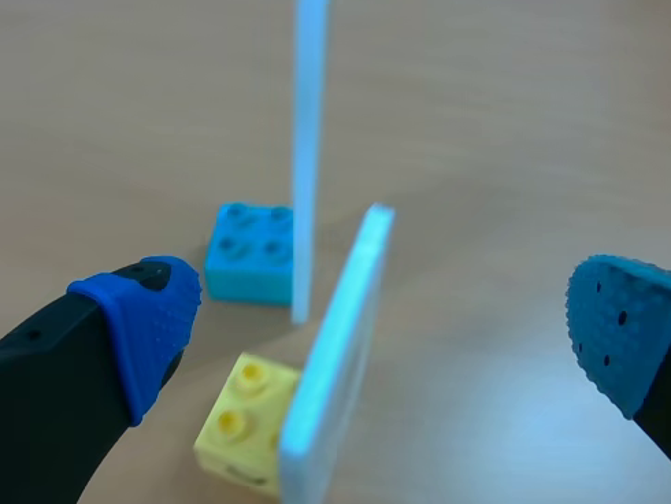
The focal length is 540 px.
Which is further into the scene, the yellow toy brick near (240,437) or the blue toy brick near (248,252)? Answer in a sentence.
It's the blue toy brick.
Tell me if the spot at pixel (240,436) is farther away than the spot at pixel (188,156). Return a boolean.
false
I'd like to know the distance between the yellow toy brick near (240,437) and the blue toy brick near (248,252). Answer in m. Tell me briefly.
Looks like 0.059 metres.
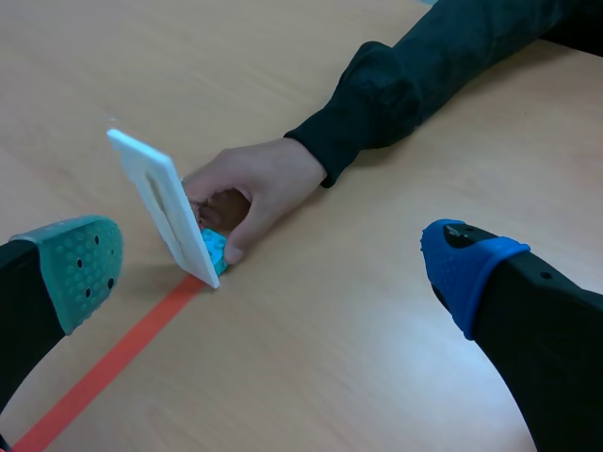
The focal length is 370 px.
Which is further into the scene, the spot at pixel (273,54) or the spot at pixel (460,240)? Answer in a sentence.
It's the spot at pixel (273,54).
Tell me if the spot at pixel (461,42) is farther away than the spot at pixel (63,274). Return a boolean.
true
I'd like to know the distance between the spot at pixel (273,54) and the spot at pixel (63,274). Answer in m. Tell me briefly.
Looks like 0.484 metres.
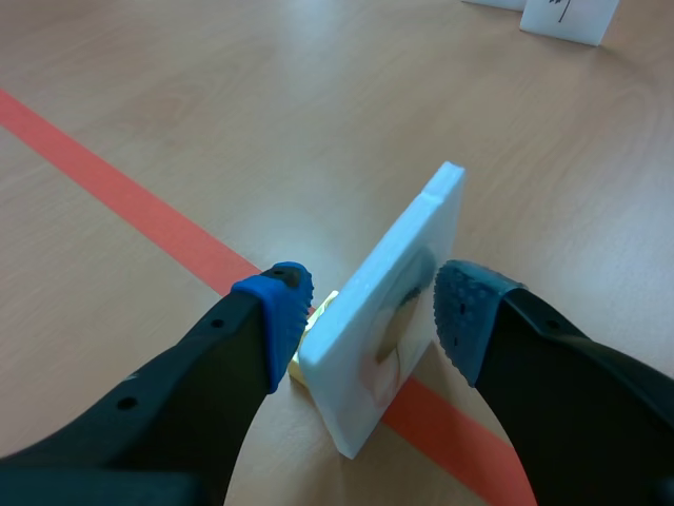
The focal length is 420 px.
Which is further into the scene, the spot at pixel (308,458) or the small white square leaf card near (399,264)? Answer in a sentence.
It's the spot at pixel (308,458).
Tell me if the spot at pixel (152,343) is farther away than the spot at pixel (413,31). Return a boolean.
false
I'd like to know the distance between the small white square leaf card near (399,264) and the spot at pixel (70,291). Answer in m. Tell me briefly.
Looks like 0.154 metres.
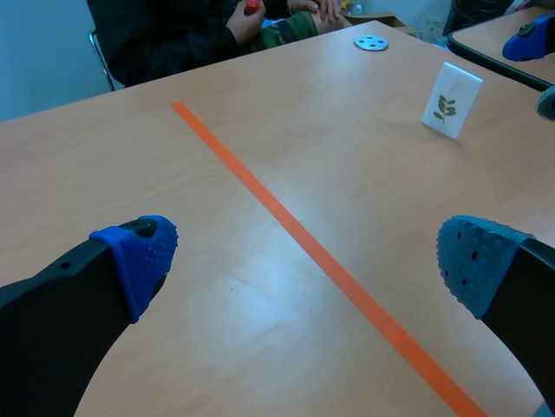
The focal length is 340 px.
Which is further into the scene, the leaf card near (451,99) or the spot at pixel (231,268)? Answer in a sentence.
It's the leaf card near (451,99).
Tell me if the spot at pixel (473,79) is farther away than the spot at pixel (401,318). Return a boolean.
true
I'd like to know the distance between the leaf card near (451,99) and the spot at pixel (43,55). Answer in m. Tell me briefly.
Looks like 1.002 metres.
